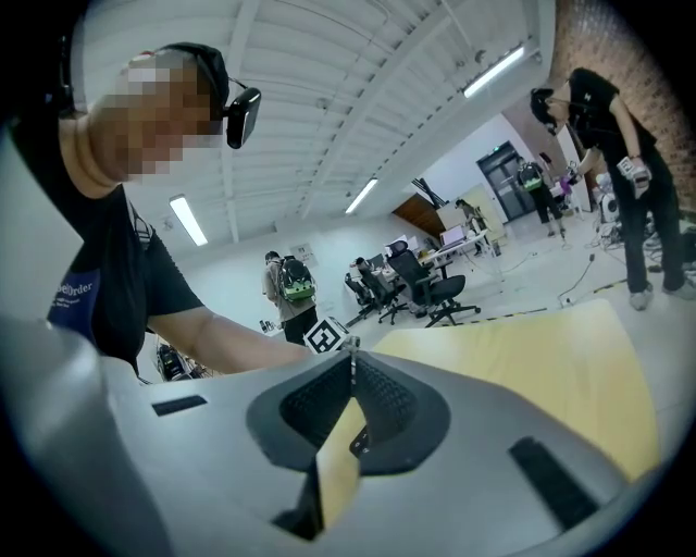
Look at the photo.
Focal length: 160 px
Operator: Of the two, the spot at <409, 223> and the spot at <371, 139>, which one is farther back?
Robot: The spot at <409, 223>.
Operator: Looking at this photo, what's the depth of the spot at <306, 165>? A rough figure will do.
Robot: It's roughly 2.3 metres from the lens.
Operator: Estimate the distance from the camera to the spot at <313, 256>. A rough figure will do.
Robot: Roughly 3.7 metres from the viewpoint.
Operator: How much further away from here is the spot at <247, 270> than the spot at <395, 263>? A rough figure will do.
Robot: Something like 1.2 metres.
Operator: Please verify whether the lens is less than 1 metre from the spot at <274, 163>. True or false?
Robot: False
